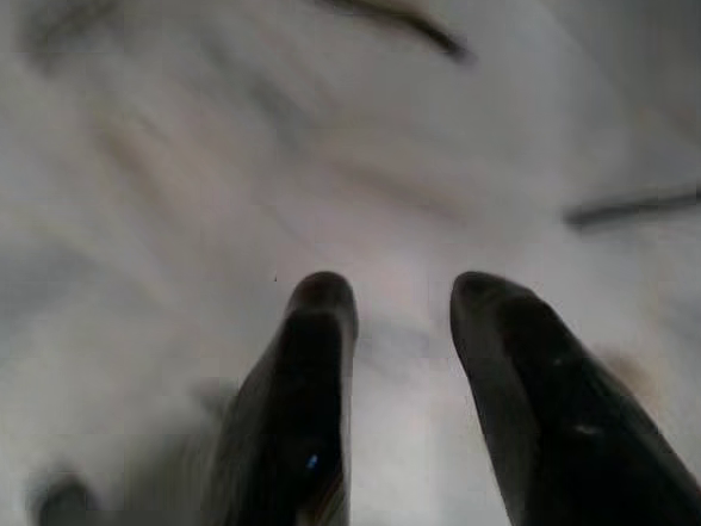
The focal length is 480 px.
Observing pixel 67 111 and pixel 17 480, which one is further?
pixel 67 111

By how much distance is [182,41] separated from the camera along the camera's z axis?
2.508 feet

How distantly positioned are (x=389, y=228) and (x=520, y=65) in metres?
0.343

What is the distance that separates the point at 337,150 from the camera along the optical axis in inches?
28.36

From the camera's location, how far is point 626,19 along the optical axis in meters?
0.773

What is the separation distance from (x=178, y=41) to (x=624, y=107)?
0.716m

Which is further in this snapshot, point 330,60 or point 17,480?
point 330,60

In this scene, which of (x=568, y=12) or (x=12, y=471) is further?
(x=568, y=12)

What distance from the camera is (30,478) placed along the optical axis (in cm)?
62.6

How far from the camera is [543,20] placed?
30.20 inches

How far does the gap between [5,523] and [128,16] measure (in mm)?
748

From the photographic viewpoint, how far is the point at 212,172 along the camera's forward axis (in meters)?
0.725

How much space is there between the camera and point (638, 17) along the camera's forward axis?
77.4 cm

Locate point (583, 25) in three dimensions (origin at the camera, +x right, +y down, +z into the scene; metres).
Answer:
(0.377, -0.384, 0.769)

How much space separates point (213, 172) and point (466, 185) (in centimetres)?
38.0

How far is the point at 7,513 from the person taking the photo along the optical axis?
62.0cm

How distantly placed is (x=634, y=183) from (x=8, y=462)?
3.160 feet

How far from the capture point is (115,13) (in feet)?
2.545

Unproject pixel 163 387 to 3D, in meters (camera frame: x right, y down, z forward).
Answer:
(-0.245, 0.163, 0.636)

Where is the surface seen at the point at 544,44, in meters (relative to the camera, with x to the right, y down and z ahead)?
(0.310, -0.349, 0.762)

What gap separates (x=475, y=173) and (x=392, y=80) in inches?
7.54
